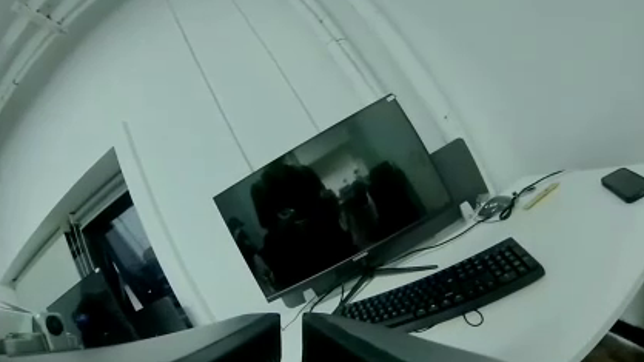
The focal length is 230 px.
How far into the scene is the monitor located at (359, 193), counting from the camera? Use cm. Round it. 64 centimetres
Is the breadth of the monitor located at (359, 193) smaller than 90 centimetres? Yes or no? Yes
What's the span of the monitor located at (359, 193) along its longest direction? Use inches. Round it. 25 inches
